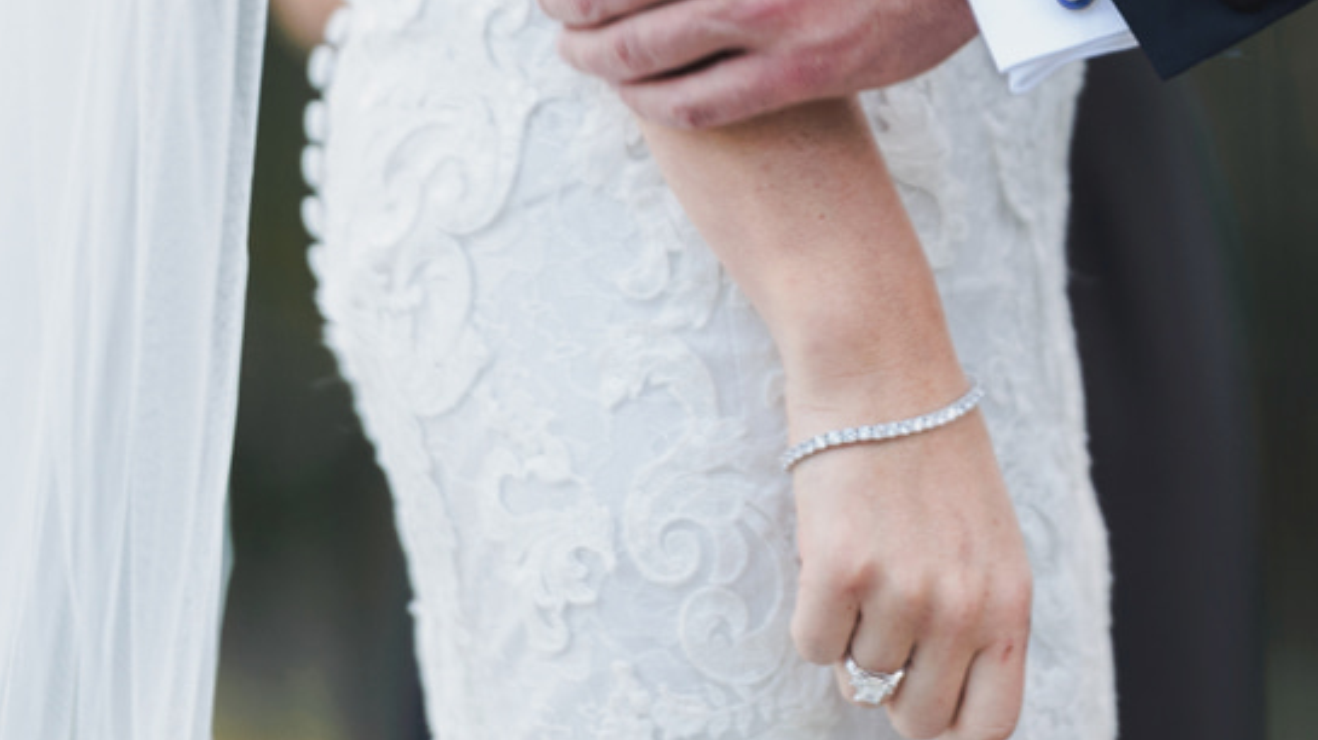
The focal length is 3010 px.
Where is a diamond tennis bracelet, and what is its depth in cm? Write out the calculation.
Position in the image: (883, 429)
Edge pixels: (784, 458), (983, 397)
Span in pixels = √((983 − 784)² + (458 − 397)²) = 208 px
True span ≈ 6.0 cm
Depth = focal length × true span ÷ span in pixels = 3010 × 6.0 ÷ 208 = 86.8 cm
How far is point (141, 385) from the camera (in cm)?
89.5
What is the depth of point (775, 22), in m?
0.850
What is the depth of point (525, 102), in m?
0.911
